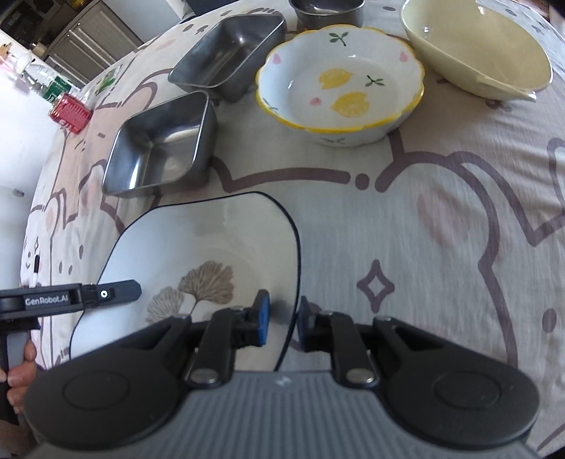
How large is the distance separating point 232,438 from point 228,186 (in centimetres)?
22.0

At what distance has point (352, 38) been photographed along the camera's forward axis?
0.666ft

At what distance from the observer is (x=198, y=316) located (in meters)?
0.17

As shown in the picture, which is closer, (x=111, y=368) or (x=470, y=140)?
(x=111, y=368)

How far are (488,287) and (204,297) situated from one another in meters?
0.21

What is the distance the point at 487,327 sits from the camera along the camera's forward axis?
5.68 inches

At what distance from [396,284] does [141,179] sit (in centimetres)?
29.3

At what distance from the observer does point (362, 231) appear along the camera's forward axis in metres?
0.19

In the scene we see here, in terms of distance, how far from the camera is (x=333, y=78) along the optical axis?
0.725 feet

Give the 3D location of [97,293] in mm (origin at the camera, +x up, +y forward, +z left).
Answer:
(-39, 154, 135)

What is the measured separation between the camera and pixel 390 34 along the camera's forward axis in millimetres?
226

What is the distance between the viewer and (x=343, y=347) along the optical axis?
7.1 centimetres

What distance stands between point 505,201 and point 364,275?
14.1 centimetres

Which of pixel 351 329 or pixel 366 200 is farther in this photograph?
pixel 366 200

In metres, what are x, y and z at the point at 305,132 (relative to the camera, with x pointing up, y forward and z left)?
(0.079, 0.183, -0.018)

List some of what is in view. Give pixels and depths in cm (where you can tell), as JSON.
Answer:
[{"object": "cream bowl", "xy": [476, 50]}, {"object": "white square plate", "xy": [197, 254], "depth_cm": 17.8}, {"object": "bear-print cloth", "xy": [405, 247], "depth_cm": 17.9}, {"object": "lemon bowl", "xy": [339, 85], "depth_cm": 21.8}]

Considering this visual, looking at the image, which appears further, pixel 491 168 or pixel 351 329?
pixel 491 168

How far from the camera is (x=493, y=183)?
6.42 inches
